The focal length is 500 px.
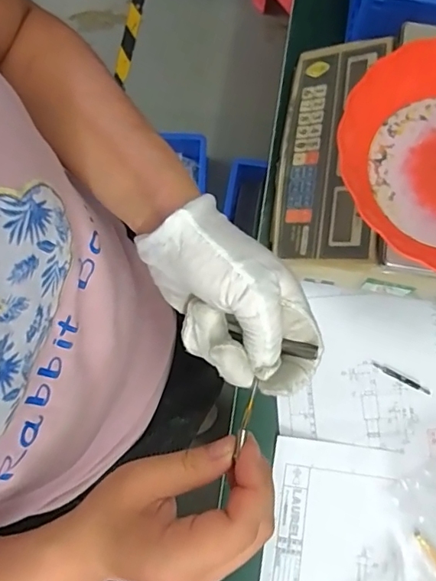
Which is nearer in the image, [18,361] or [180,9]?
[18,361]

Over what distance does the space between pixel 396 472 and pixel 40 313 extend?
39.1cm

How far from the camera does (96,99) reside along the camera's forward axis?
296 mm

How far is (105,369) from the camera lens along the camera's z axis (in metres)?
0.358

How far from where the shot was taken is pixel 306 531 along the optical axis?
48.9 cm

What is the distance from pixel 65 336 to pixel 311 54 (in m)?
0.410

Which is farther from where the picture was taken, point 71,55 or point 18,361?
point 71,55

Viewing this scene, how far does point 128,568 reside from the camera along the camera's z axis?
0.253 metres

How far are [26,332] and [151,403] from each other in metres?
0.181

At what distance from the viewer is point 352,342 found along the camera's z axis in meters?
0.523

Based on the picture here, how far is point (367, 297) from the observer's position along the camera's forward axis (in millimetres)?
533

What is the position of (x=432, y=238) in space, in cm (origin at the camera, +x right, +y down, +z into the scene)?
(18.7, -4.7, 42.3)

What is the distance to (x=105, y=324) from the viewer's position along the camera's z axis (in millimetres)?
341

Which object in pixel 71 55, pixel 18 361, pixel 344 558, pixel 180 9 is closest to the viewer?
pixel 18 361

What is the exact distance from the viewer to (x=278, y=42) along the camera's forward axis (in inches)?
52.34

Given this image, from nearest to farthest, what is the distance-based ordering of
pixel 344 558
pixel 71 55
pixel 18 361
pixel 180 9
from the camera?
pixel 18 361
pixel 71 55
pixel 344 558
pixel 180 9

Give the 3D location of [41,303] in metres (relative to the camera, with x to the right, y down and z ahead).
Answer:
(-0.088, 0.005, 0.258)

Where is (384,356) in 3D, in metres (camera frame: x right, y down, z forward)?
(0.175, 0.066, 0.518)

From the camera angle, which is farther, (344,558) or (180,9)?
(180,9)

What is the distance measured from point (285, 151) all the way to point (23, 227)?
1.181 ft

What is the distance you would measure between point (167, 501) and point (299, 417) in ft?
0.885

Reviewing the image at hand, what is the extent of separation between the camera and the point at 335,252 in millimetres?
472

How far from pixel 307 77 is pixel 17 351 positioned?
428mm
